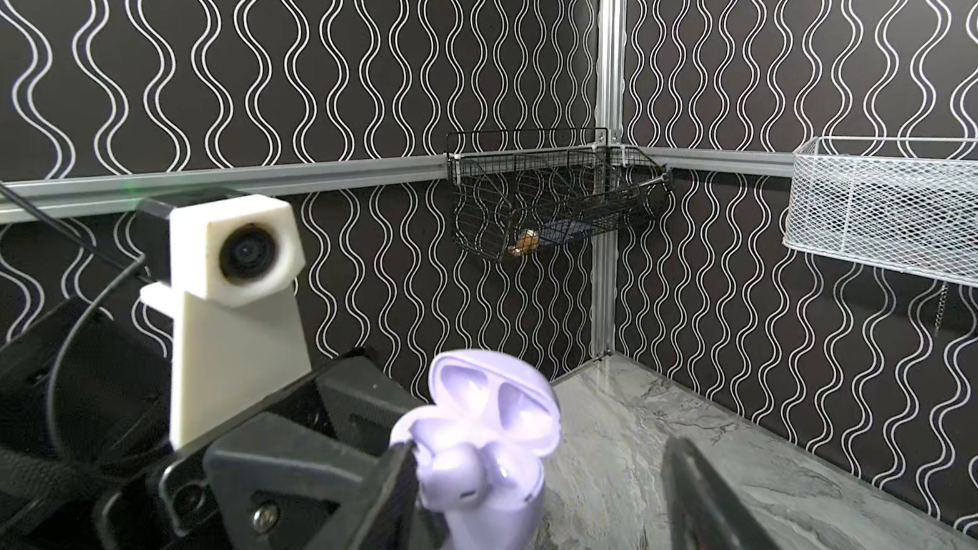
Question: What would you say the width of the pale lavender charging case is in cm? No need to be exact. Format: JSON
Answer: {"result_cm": 5}

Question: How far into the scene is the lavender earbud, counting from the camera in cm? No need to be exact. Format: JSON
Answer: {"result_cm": 11}

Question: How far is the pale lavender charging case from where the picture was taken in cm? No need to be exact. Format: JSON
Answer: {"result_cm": 11}

